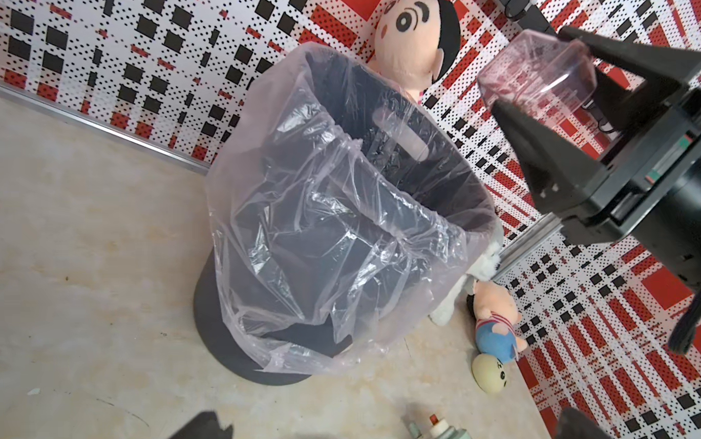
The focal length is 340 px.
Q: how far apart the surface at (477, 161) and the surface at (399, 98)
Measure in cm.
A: 37.0 centimetres
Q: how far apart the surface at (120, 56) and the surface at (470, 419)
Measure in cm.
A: 72.4 centimetres
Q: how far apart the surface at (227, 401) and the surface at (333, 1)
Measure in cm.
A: 47.9 centimetres
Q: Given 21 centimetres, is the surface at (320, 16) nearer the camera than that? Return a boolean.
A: false
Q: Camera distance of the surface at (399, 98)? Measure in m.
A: 0.411 metres
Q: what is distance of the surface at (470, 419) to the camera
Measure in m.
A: 0.552 metres
